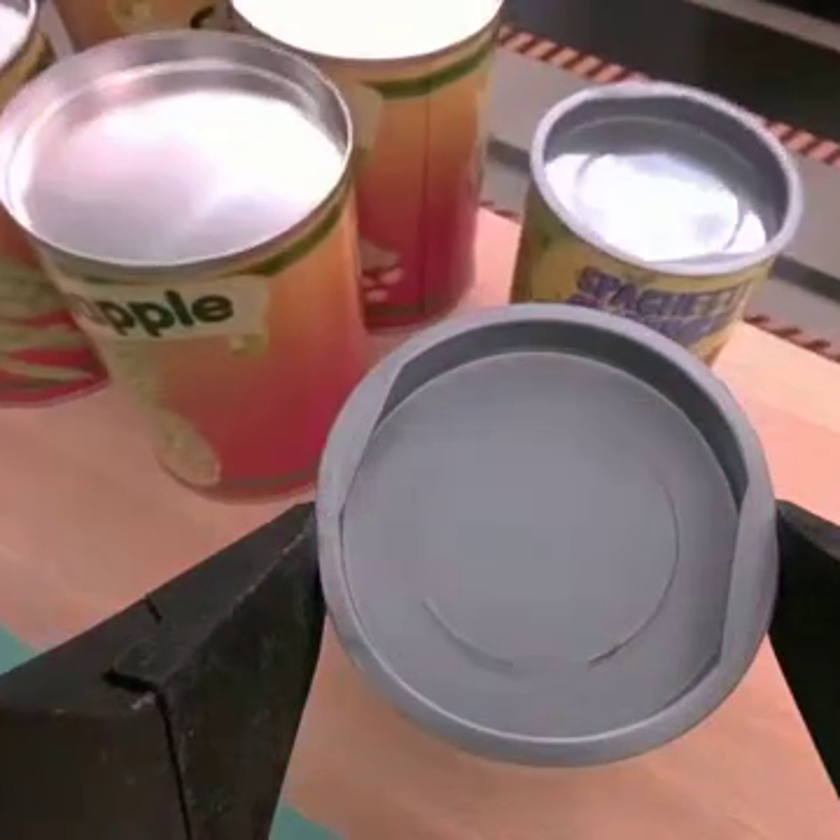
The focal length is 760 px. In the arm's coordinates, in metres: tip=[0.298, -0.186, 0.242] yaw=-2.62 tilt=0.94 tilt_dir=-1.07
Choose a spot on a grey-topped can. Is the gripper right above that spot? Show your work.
Grey-topped can: pixel (542, 530)
Spot straight below the gripper: (565, 547)
Gap right in the image: about -0.003 m
Gap up in the image: about 0.003 m
Image right, in the arm's axes = (cos(yaw), sin(yaw)) = (cos(-2.62), sin(-2.62)) = (-0.867, -0.498)
Image up, in the arm's axes = (-sin(yaw), cos(yaw)) = (0.498, -0.867)
Move = gap right * image right + gap up * image up = -0.003 * (-0.867, -0.498) + 0.003 * (0.498, -0.867) = (0.004, -0.001) m
Goal = tip + move = (0.298, -0.186) + (0.004, -0.001) = (0.302, -0.187) m
Distance to move = sqrt(0.004^2 + (-0.001)^2) = 0.004 m
Lined up (within 0.02 m)? 0.004 < 0.02, so yes
